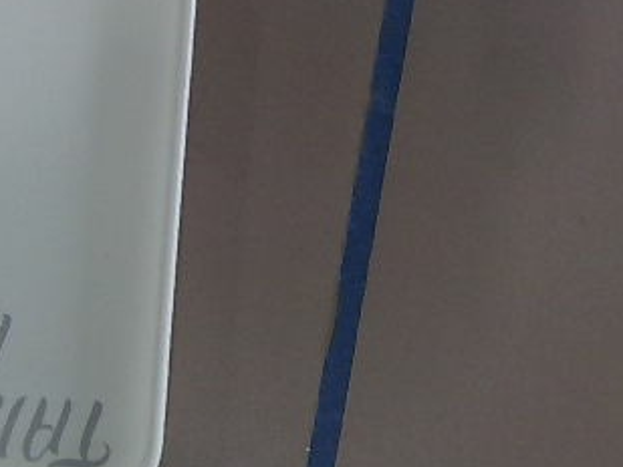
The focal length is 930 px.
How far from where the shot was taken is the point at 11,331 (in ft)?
1.100

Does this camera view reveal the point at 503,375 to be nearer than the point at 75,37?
No

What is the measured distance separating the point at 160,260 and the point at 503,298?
0.413ft

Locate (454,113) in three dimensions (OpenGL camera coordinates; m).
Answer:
(0.052, 0.044, -0.340)

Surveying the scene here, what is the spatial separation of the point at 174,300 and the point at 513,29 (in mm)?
158

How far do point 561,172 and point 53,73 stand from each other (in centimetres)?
18.7

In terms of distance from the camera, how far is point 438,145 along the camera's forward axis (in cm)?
34.1

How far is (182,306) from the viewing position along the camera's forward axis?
0.340 meters

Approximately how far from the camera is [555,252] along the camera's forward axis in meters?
0.347

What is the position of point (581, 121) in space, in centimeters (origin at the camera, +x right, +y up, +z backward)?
(9.8, 4.1, -34.3)

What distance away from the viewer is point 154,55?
329 mm

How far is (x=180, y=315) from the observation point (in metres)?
0.340

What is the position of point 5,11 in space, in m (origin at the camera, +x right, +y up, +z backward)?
(-0.110, 0.080, -0.324)

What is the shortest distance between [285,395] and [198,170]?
0.290 feet

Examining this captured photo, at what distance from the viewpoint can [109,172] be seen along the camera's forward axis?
13.08 inches

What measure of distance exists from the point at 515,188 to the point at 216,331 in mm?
121

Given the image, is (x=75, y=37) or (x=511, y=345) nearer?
(x=75, y=37)

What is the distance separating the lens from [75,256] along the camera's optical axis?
13.16 inches

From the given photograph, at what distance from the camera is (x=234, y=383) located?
343 mm

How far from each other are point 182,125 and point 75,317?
0.080 meters
